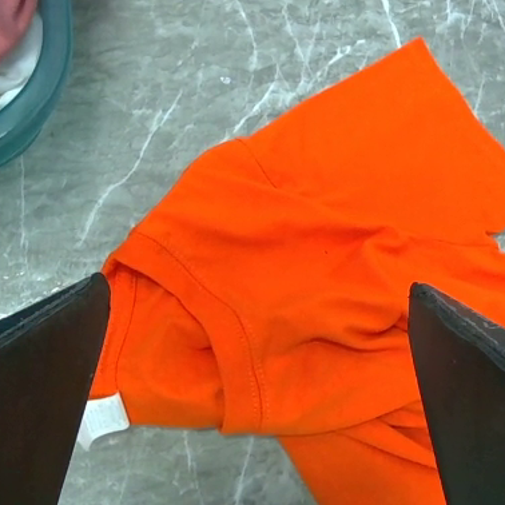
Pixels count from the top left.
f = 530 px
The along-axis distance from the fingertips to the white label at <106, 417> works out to 2.1 centimetres.
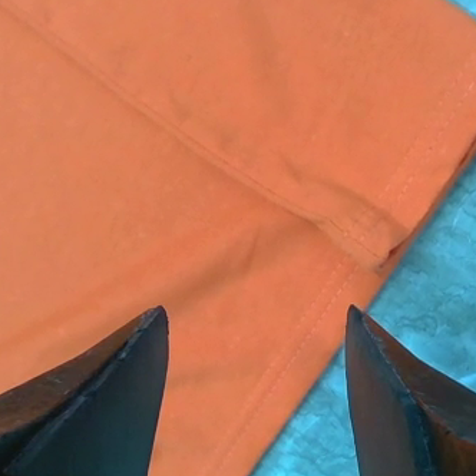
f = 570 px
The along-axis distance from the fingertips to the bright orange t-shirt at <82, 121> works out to 12.1 centimetres.
